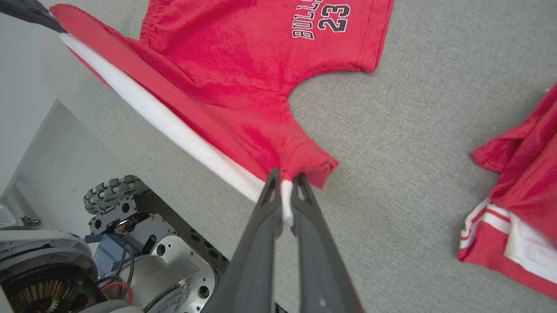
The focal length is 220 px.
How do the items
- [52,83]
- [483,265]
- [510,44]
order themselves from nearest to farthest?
1. [483,265]
2. [510,44]
3. [52,83]

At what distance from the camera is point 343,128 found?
0.735ft

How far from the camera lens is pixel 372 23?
22.9 centimetres

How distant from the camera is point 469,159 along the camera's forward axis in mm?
196

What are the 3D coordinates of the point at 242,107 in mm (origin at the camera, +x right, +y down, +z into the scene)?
(-42, -57, 249)

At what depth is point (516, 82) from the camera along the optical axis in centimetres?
19.8

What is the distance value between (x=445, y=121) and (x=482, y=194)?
74 millimetres

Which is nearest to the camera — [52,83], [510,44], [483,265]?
[483,265]

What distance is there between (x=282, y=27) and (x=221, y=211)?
0.747 feet

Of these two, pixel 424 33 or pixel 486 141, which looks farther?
pixel 424 33

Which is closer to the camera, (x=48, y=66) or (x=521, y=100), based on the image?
(x=521, y=100)

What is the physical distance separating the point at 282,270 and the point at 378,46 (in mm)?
256

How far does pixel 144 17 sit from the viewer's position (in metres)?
0.314

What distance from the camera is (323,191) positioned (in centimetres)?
22.2

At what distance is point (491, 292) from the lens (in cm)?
17.8

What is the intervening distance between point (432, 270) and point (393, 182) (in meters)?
0.085

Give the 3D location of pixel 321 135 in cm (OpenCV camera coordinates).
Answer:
(4.6, -2.2, 22.8)

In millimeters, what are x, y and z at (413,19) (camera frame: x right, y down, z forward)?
(147, -149, 229)

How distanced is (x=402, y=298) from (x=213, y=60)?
1.081 feet

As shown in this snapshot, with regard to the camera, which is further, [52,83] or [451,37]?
[52,83]

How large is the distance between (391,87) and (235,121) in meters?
0.163

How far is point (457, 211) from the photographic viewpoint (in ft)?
0.630

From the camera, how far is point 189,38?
0.283 meters
